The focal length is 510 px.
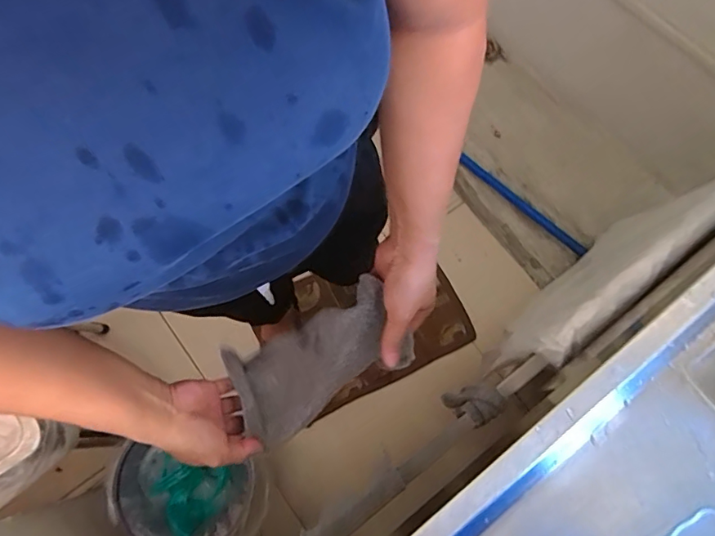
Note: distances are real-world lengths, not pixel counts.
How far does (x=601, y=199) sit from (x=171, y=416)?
45.25 inches

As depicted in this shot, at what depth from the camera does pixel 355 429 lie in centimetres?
121.6

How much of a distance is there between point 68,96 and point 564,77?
4.123 feet

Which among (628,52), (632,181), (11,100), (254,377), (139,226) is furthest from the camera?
(632,181)

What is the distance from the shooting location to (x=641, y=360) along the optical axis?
0.42 metres

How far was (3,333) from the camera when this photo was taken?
37.9 cm

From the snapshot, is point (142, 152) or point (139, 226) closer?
point (142, 152)

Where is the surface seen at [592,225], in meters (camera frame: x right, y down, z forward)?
(0.596, -0.108, 1.282)

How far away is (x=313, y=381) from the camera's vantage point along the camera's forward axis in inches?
22.32

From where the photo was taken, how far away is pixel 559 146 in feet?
4.22

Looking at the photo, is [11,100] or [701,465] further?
[701,465]

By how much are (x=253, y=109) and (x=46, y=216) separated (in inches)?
3.91

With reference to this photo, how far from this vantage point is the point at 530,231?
51.97 inches

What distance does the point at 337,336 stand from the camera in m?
0.56

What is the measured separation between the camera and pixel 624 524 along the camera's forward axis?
0.39 metres

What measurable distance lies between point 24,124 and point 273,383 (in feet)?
1.46

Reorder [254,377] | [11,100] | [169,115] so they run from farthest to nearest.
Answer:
[254,377], [169,115], [11,100]

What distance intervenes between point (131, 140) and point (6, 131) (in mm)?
43

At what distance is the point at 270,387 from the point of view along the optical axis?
58.8 centimetres

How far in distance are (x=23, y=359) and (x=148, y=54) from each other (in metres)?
0.30

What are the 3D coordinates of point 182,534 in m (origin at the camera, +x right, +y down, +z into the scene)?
(-0.331, 0.506, 0.959)

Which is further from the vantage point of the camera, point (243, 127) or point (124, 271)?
point (124, 271)

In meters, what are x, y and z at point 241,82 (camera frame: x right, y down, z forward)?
(-0.048, -0.076, 0.208)
